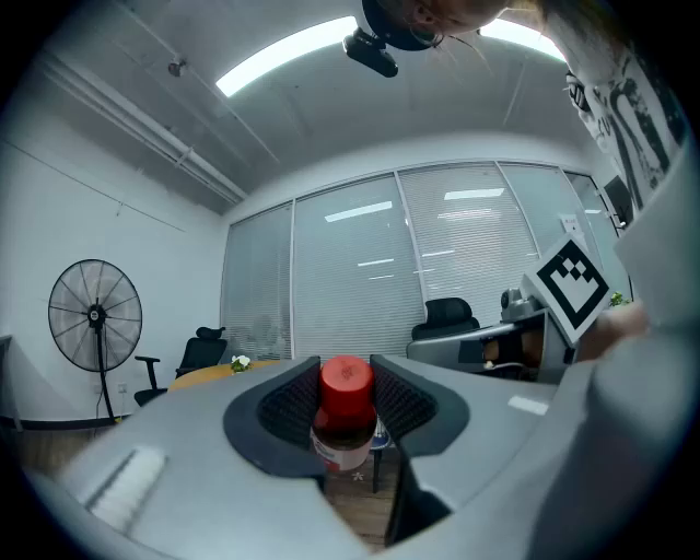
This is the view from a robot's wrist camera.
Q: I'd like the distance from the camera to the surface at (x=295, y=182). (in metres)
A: About 1.741 m.
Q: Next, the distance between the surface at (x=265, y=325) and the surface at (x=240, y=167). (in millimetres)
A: Close to 2485 mm.
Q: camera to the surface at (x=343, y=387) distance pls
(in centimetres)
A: That's 9.2 cm.
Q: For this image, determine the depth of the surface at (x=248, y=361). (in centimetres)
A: 78.4 cm from the camera.
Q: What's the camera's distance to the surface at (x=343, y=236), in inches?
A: That's 56.4 in.
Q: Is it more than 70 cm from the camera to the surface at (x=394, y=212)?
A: Yes.
